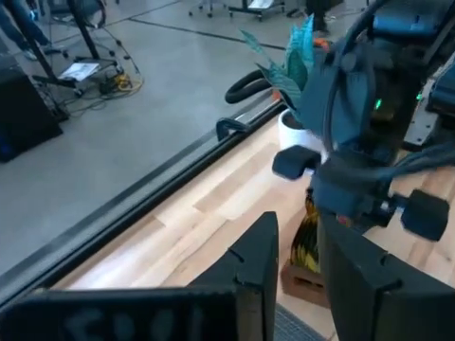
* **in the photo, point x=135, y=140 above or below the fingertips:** above
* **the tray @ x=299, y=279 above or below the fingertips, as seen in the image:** below
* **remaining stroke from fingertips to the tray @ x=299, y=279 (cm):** 22
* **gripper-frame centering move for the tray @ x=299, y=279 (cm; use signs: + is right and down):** (2, 20)
